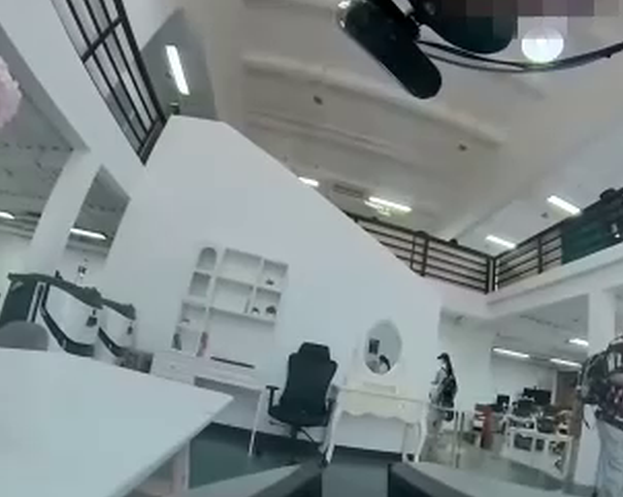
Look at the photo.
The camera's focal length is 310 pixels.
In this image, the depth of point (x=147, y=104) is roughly 385 centimetres.
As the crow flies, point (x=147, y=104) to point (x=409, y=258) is 457 centimetres.
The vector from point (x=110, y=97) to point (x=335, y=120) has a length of 437 centimetres.
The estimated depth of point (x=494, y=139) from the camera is 559 centimetres.
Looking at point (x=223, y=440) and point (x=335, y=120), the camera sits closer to point (x=223, y=440).
